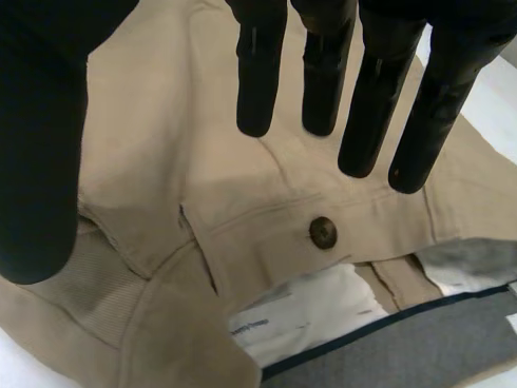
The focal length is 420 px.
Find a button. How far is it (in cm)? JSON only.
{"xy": [324, 233], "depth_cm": 23.9}
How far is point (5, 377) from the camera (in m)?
0.156
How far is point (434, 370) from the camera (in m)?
0.216
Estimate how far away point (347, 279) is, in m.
0.230
